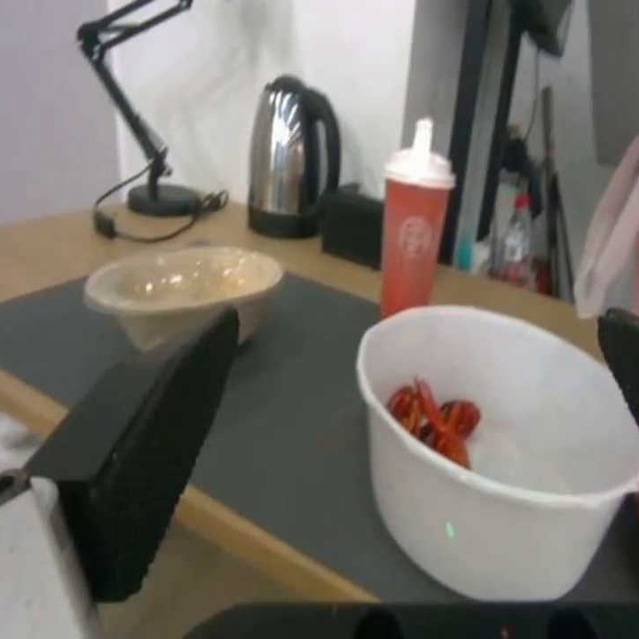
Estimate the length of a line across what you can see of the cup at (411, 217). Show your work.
True size ≈ 7.2 cm
Edge pixels: (383, 217), (443, 219)
Size in the image = √((443 - 383)² + (219 - 217)²) = 60 px
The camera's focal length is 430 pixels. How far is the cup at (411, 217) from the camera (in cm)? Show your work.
Distance from the camera = focal length × true size / size in the image = 430 × 7.2 / 60 = 51.6 cm
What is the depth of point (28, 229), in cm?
73.6
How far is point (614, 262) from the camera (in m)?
0.333
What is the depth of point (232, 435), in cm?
40.3
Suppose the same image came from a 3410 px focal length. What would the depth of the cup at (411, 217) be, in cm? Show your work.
Distance from the camera = focal length × true size / size in the image = 3410 × 7.2 / 60 = 409.2 cm
